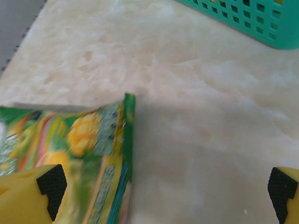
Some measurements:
L/R offset from the fingertips to the green snack packet at 73,146: Left by 7 centimeters
the green snack packet at 73,146 forward offset from the gripper tips along the gripper's axis: 5 centimeters
